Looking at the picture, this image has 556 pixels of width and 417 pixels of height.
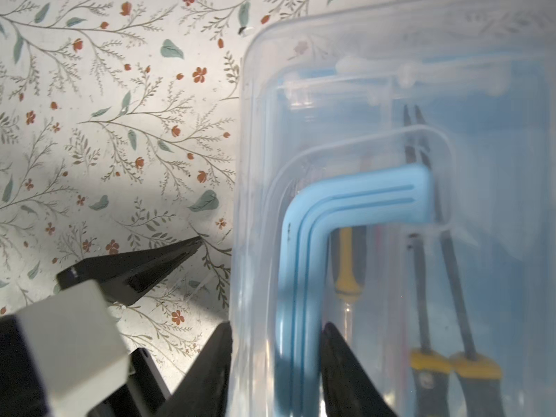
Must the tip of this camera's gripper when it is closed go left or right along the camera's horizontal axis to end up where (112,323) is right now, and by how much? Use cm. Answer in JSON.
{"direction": "left", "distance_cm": 5.5}

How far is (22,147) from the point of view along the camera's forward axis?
0.291 metres

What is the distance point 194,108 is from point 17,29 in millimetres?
288

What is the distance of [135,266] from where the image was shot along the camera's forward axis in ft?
0.519

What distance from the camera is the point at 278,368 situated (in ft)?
0.294

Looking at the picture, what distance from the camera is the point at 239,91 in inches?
9.11

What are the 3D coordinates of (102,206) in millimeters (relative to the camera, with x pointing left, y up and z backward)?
(199, 2, -264)

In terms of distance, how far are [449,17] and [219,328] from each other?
10.60 inches

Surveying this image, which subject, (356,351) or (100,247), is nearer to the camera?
(356,351)

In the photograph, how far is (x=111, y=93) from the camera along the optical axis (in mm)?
264

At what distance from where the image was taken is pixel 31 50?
0.958 feet

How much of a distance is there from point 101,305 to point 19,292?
1.102ft

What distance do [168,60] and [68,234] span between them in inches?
8.67

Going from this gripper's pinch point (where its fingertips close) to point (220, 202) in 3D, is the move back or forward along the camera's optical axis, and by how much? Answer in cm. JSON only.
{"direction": "forward", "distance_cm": 13.8}

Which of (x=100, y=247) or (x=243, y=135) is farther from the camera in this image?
(x=100, y=247)

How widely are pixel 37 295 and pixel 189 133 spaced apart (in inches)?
10.42

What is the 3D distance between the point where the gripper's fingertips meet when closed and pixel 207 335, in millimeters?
168

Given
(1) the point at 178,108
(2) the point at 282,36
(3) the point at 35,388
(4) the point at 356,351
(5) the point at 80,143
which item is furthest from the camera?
(5) the point at 80,143

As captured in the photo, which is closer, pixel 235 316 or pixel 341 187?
pixel 341 187

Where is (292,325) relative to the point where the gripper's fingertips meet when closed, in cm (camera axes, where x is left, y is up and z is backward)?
(-0.7, 0.7, 0.6)

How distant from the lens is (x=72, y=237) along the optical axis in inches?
10.69

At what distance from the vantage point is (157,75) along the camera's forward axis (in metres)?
0.252

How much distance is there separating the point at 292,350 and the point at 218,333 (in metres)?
0.028

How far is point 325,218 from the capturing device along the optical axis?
0.090m

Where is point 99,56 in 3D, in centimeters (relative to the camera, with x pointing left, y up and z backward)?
(21.0, 16.7, -26.9)

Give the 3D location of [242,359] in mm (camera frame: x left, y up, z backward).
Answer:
(34, -133, -221)

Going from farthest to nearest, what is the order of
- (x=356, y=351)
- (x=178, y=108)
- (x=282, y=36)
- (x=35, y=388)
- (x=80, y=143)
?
(x=80, y=143) → (x=178, y=108) → (x=282, y=36) → (x=356, y=351) → (x=35, y=388)
